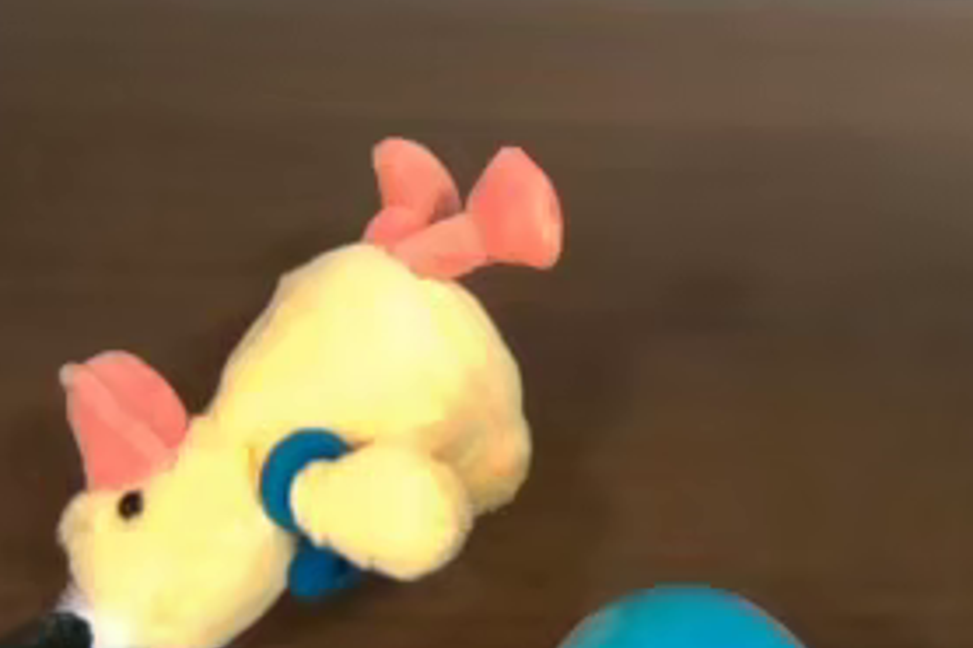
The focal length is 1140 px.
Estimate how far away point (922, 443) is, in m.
0.325
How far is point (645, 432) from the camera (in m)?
0.326
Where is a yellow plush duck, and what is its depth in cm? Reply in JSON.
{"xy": [355, 446], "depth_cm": 25.9}
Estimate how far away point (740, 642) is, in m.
0.200
